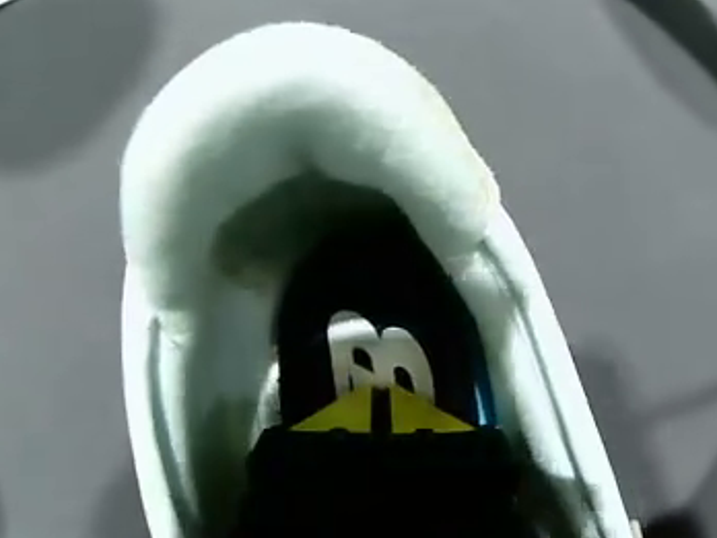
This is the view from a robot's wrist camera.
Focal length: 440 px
What's the straight distance from the insole @ 367,347 over to the point at 594,390 (m)? -> ~0.102m
Does the insole @ 367,347 or the point at 662,456 sit farther from the camera? -> the point at 662,456
What's the straight distance from the point at 108,254 over to the point at 604,31 (m)? -> ~0.285m
the depth at the point at 561,213 (m)? -> ~0.169m
